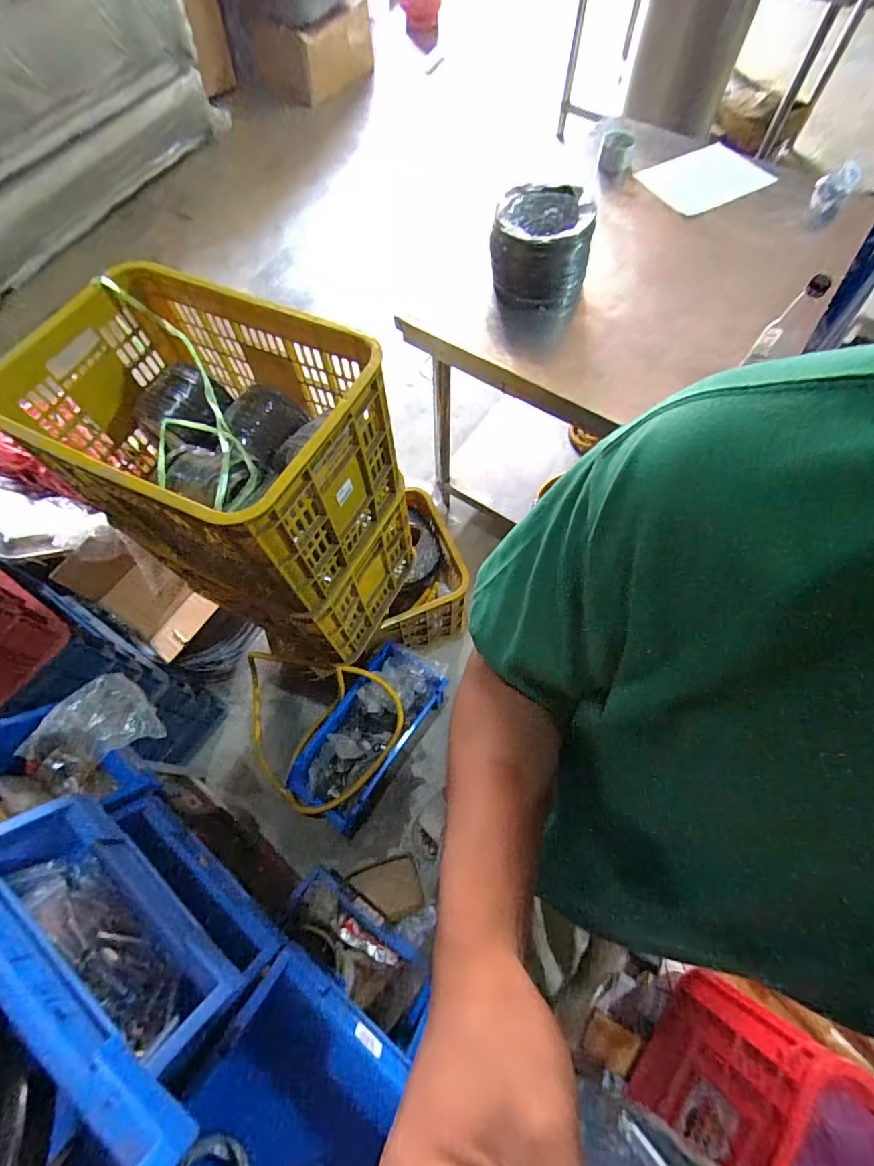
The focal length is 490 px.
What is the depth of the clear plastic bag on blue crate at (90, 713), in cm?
75.8
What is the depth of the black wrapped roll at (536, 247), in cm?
100.5
